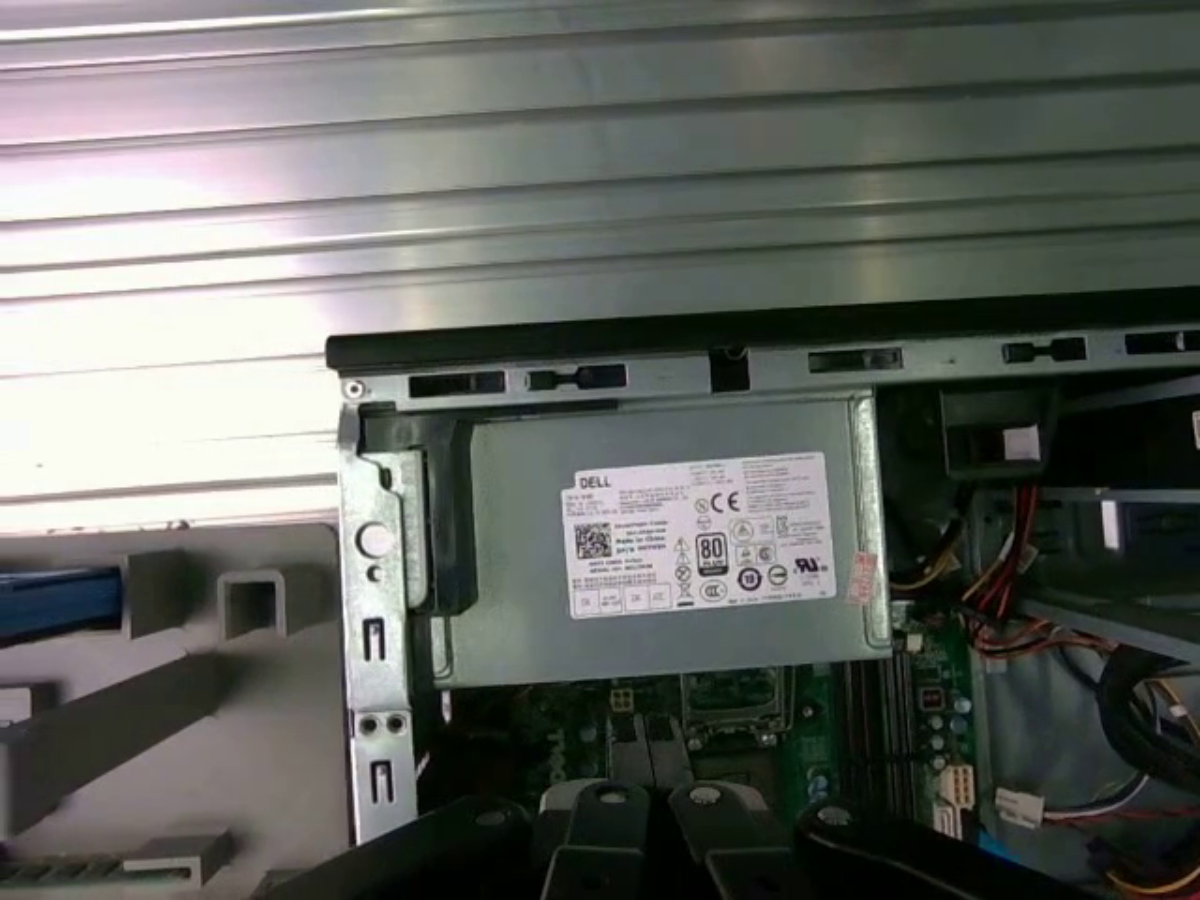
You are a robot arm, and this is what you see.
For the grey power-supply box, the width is 0.077 metres.
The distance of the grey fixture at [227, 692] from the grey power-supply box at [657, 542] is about 0.265 metres.
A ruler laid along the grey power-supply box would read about 0.117 metres.
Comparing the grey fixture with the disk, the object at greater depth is the grey fixture.
